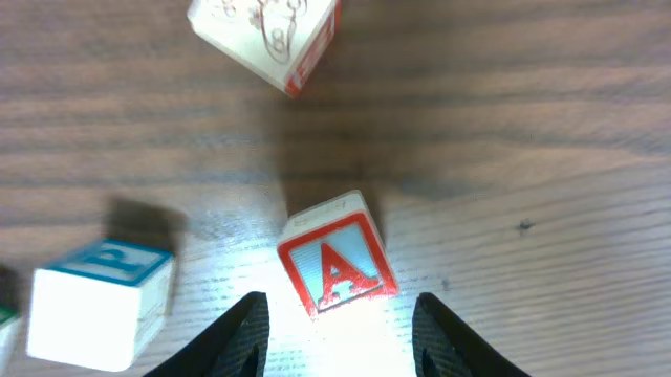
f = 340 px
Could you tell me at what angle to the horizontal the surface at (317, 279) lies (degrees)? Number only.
1
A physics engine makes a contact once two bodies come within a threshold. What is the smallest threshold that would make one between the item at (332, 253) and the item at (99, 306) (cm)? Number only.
4.5
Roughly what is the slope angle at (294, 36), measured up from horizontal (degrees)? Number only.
4
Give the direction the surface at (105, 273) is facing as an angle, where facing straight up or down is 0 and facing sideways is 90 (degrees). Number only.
89
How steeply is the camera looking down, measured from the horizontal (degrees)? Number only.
80
